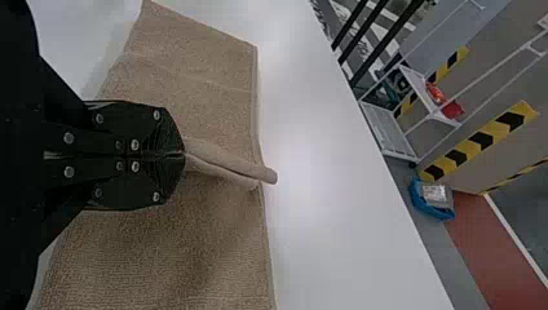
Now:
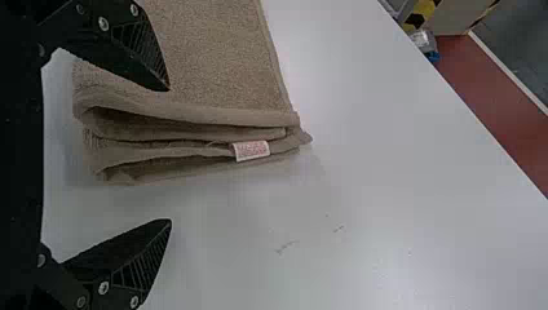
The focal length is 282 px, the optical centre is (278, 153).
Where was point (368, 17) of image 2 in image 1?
[409, 272]
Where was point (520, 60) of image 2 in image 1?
[534, 237]
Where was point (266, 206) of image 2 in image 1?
out of view
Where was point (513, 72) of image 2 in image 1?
[527, 250]
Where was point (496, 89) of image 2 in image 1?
[510, 266]
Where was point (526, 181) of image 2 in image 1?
out of view
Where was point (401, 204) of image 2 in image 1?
out of view
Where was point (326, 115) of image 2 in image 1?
out of view
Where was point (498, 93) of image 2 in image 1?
[511, 271]
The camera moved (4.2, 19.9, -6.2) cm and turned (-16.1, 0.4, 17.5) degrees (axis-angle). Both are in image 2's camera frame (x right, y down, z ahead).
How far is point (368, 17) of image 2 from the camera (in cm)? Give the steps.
In image 1: (409, 272)
Lens distortion: small
Without the rotation = (409, 272) rotated by (16.1, -0.4, -17.5) degrees = (416, 147)
Shift in y = 147 − 17 = 130 px
Pixels from centre = 147 − 153 = -6 px
Depth = (focal length × move down − pixels from centre × move ahead) / shift = (282 × 19.9 − (-6) × (-6.2)) / 130 = (5611.8 − 37.2) / 130 = 5574.6 / 130 = 42.9 cm
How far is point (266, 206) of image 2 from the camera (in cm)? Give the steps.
In image 1: out of view, so can't triangulate
Depth ≈ 22.0 cm
